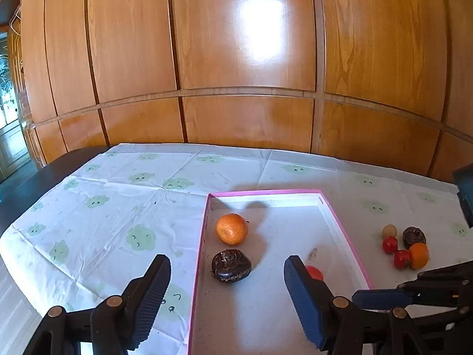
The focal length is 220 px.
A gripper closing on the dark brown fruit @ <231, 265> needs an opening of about 4 cm.
